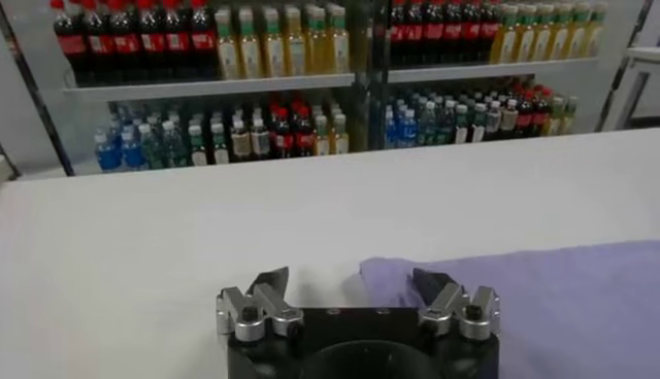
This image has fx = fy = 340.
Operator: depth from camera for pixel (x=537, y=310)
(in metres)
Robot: 0.22 m
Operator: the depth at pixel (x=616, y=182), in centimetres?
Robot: 38 cm
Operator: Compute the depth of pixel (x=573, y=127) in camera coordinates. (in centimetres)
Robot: 146 cm
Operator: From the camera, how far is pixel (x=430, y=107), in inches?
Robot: 50 in
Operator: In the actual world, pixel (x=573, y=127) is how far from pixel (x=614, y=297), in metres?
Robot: 1.54 m
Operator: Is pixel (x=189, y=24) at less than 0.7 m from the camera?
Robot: No
